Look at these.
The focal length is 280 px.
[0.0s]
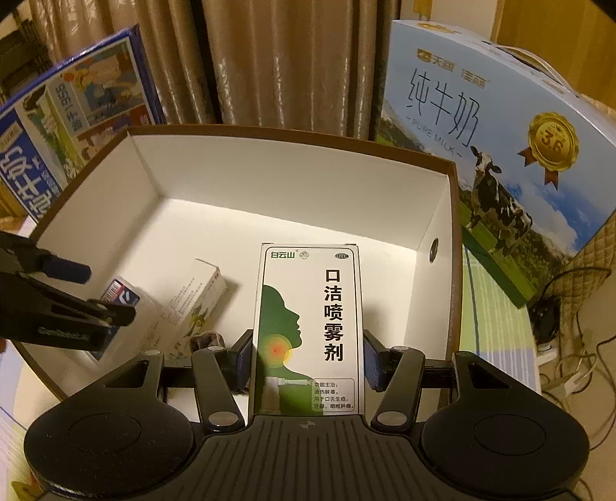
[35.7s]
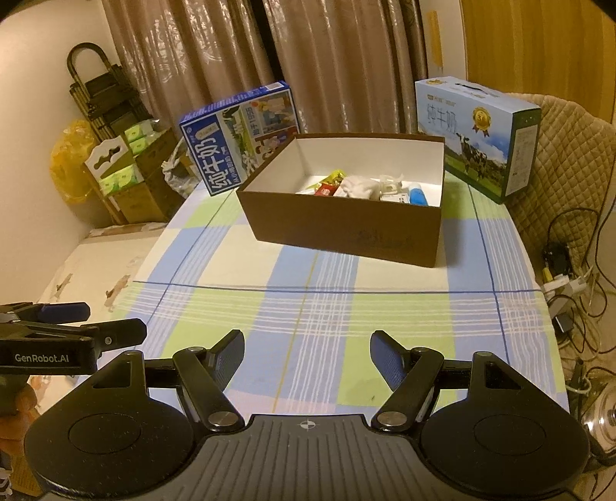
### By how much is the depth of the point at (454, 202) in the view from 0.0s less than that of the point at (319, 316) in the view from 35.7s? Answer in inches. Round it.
10 in

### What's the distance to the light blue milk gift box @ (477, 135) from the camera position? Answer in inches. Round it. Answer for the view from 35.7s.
18 in

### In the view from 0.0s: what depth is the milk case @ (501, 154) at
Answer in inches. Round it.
8 in

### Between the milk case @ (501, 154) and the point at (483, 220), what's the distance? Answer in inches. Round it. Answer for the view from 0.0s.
3 in

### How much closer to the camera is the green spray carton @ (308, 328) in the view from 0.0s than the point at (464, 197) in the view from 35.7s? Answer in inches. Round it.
16 in

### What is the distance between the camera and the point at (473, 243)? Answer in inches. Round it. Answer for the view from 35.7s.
18 in

